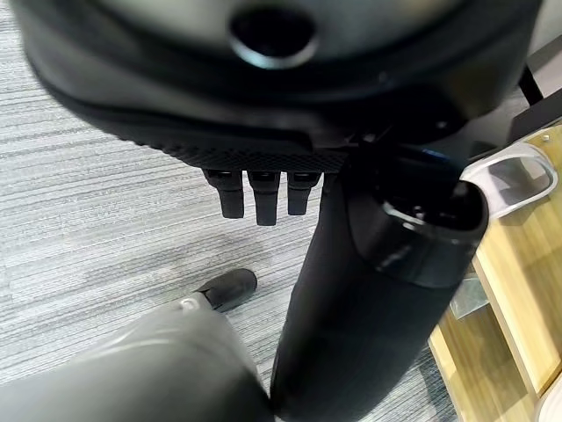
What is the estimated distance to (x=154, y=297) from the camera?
495 millimetres

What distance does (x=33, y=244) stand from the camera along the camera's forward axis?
46.5cm

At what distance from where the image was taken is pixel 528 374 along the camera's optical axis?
334 mm

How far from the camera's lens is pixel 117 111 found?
0.053m

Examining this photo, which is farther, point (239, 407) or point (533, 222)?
point (533, 222)

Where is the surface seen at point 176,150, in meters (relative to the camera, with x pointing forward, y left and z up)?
(0.067, 0.030, 0.018)

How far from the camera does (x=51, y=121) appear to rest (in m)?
0.499

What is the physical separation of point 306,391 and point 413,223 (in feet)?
0.178

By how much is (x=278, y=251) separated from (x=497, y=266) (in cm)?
36.7

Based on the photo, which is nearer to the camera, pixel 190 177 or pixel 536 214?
pixel 536 214

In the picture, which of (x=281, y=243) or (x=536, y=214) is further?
(x=281, y=243)

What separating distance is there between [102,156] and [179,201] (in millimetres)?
165

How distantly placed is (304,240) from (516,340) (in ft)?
1.228

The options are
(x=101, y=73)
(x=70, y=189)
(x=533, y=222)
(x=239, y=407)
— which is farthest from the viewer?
(x=70, y=189)

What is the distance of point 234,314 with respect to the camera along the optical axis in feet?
1.711

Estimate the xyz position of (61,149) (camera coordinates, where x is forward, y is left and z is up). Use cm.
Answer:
(49.6, 43.4, 13.4)

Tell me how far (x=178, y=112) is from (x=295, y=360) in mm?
65

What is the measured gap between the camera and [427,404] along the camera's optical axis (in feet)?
1.948

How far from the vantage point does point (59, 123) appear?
50.2cm

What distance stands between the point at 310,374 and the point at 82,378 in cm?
10.3

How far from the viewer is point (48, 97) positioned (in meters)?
0.503

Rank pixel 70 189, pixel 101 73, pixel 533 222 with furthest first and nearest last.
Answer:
pixel 70 189, pixel 533 222, pixel 101 73

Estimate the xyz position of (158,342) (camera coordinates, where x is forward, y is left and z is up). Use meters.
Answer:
(0.127, 0.064, -0.057)
